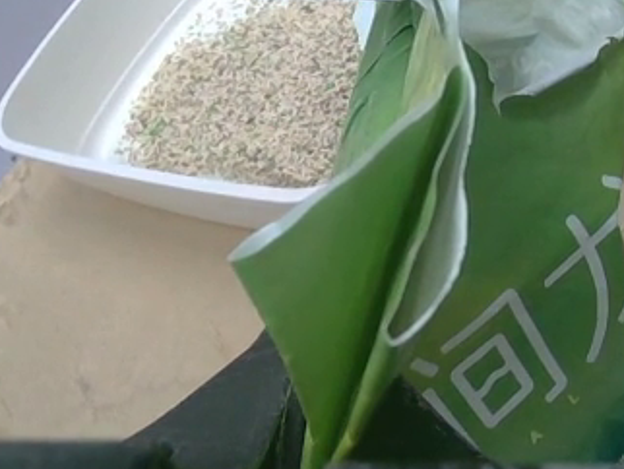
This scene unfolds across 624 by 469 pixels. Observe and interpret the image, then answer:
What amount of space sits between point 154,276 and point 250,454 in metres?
0.439

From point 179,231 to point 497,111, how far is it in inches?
14.67

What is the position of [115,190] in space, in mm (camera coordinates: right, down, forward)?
(-130, -30, 513)

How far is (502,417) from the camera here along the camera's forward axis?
0.173 meters

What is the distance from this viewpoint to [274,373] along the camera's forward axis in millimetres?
101

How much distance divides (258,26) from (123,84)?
12.2 centimetres

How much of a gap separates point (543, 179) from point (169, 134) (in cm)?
44.2

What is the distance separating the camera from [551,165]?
0.172 m

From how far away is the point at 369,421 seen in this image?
0.085 meters

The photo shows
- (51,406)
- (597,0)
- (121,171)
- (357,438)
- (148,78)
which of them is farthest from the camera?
(148,78)

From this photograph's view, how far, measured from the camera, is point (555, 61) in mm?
182

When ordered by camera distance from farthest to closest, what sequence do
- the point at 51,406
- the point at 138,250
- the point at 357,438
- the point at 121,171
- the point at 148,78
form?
the point at 148,78, the point at 138,250, the point at 51,406, the point at 121,171, the point at 357,438

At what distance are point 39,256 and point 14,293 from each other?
31mm

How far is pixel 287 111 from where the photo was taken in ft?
1.760

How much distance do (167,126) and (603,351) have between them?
1.479 feet

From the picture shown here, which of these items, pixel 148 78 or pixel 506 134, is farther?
pixel 148 78

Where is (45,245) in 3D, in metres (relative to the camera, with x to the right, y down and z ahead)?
(-0.196, 0.007, 0.575)

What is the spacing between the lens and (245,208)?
41.8 centimetres

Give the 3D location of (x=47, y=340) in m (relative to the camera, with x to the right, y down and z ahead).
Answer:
(-0.173, 0.069, 0.516)

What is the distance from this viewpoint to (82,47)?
0.602 meters

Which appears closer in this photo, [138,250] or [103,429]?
[103,429]

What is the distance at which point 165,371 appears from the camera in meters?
0.455
